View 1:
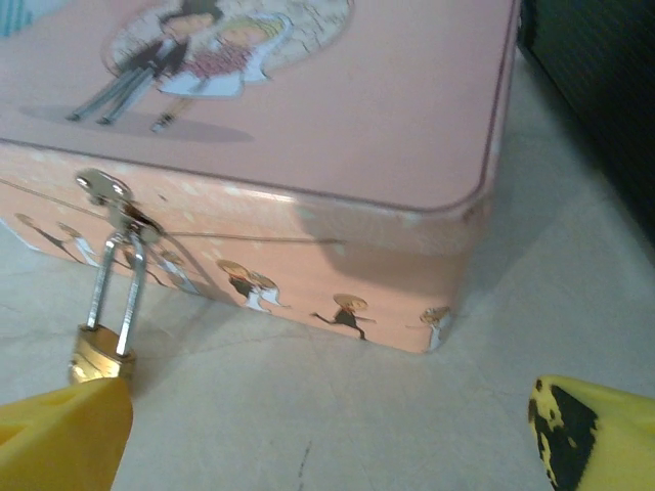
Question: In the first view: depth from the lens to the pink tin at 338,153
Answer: About 118 mm.

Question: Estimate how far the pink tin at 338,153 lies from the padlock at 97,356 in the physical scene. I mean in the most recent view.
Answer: About 122 mm.

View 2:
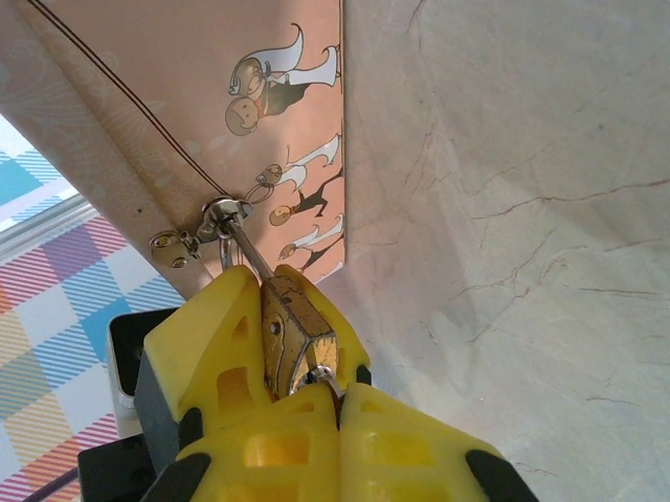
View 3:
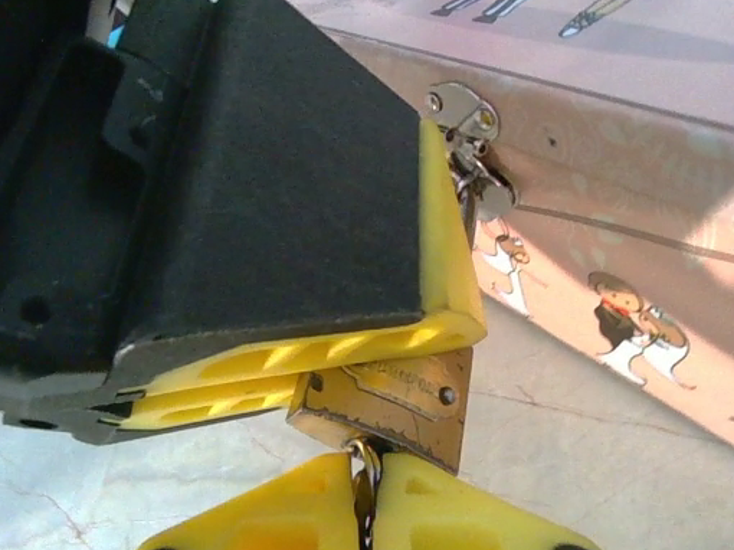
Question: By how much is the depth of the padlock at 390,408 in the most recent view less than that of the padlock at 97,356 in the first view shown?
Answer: 64 mm.

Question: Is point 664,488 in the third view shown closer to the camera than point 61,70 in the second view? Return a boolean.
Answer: False

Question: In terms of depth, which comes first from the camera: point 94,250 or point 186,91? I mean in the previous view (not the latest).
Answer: Point 186,91.

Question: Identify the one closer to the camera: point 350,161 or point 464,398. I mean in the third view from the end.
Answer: Point 350,161.

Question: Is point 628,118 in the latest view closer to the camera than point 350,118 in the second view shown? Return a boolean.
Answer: True

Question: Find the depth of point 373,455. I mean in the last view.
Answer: About 90 mm.

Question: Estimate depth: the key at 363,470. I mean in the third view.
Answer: About 84 mm.

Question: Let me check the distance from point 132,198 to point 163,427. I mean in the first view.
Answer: About 91 mm.

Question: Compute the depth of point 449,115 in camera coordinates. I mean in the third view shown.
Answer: About 132 mm.

